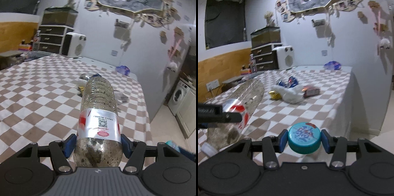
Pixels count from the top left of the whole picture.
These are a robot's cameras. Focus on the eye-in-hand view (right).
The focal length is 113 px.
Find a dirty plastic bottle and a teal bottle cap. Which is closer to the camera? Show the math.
Dirty plastic bottle: pixel (245, 101), depth: about 19.1 cm
Teal bottle cap: pixel (304, 138), depth: about 12.0 cm
Depths: 12.0 < 19.1
Answer: teal bottle cap
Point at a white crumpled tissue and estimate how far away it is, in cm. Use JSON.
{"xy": [292, 94], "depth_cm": 37.2}
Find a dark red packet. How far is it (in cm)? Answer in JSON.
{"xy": [311, 92], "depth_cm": 41.9}
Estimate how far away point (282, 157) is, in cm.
19.0
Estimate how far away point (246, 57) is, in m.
1.297
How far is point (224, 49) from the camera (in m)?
0.988
